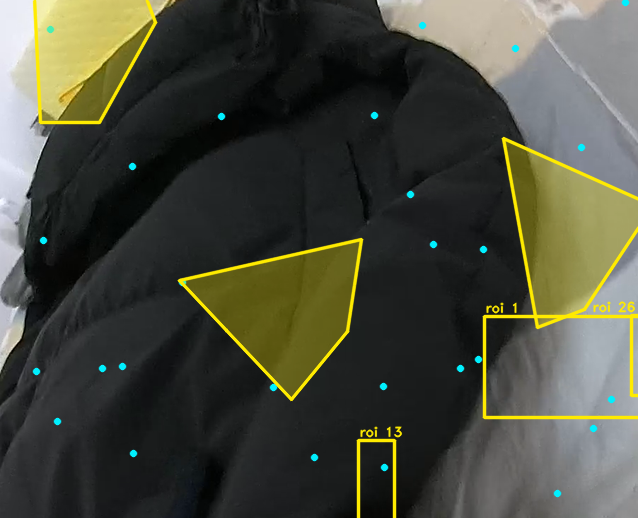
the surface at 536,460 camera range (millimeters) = 112
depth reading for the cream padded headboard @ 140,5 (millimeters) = 1067
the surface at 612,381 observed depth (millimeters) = 109
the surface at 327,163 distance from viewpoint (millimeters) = 229
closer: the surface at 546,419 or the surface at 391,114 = surface at 546,419
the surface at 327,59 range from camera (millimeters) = 286
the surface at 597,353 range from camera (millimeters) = 118
